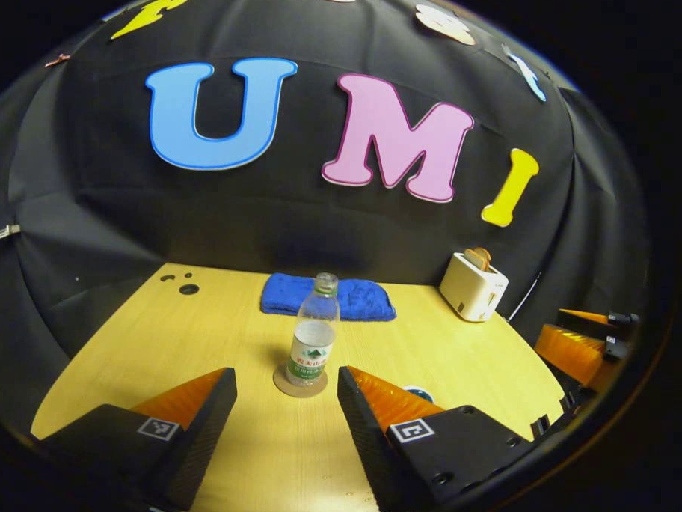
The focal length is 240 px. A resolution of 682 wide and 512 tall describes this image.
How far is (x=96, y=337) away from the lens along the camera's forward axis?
0.260 metres

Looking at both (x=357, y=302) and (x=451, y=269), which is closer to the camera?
(x=357, y=302)

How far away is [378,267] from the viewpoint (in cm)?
66.9

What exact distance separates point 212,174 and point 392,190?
0.402 m

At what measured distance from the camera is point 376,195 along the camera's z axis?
532 mm

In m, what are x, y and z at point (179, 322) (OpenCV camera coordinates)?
(-0.330, 0.162, 0.399)

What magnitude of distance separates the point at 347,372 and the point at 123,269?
0.702 meters

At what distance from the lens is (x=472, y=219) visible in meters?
0.628

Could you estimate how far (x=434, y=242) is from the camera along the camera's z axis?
0.656 m

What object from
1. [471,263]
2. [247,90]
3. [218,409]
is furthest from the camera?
[471,263]

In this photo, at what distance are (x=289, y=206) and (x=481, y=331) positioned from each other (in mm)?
651

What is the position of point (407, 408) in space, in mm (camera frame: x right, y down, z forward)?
(38, 83, 93)

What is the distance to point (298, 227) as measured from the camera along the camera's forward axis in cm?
54.5

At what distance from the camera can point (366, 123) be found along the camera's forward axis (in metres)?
0.426

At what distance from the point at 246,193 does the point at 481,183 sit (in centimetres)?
62.5

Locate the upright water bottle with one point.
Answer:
[312,335]

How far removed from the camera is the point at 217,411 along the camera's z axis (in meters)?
0.085

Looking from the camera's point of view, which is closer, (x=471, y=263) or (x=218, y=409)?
(x=218, y=409)
